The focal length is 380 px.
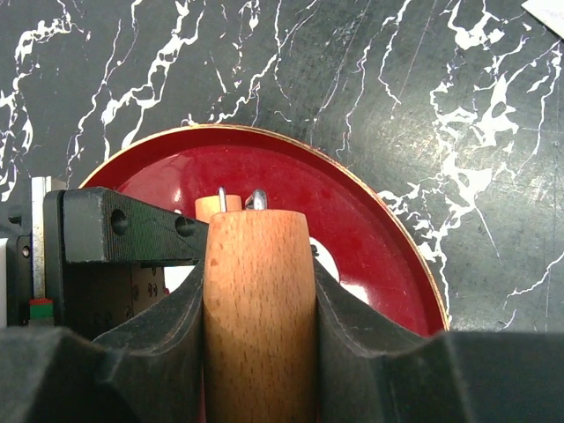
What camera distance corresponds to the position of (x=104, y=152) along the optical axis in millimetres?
298

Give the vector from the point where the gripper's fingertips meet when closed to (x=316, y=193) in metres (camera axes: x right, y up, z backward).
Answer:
(0.036, 0.031, -0.101)

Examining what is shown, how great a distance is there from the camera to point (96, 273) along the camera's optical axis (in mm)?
115

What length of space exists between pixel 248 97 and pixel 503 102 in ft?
0.512

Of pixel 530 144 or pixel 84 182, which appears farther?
pixel 84 182

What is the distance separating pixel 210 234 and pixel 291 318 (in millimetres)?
32

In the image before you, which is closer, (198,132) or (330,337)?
(330,337)

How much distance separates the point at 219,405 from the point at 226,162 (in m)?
0.192

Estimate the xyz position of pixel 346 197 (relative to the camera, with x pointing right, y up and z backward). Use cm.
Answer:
(4.1, 0.9, -24.5)

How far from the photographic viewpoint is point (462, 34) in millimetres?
225

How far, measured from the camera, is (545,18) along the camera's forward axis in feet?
0.698

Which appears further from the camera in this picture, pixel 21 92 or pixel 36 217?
pixel 21 92

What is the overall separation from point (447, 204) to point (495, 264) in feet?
0.145

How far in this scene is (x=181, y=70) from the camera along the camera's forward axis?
276mm

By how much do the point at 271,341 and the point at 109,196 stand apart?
59 mm

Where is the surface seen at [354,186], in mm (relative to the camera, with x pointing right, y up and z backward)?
(42, 15, -227)

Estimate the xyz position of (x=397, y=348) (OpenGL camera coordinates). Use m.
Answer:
(0.020, -0.024, -0.067)

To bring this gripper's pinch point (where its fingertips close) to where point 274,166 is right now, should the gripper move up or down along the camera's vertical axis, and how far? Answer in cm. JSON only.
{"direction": "up", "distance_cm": 4.9}

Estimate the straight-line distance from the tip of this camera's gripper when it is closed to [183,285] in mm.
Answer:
44

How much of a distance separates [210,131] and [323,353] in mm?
185

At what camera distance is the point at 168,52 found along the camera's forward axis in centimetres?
27.8

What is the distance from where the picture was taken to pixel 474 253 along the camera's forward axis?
0.230 meters

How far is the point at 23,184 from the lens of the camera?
324mm

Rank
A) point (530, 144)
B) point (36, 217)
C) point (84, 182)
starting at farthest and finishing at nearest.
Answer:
point (84, 182)
point (530, 144)
point (36, 217)

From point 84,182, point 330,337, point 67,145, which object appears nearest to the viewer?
point 330,337

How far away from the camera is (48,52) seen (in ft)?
1.013

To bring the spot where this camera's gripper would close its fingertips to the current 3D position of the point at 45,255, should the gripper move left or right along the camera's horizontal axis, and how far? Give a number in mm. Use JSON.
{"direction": "left", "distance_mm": 52}
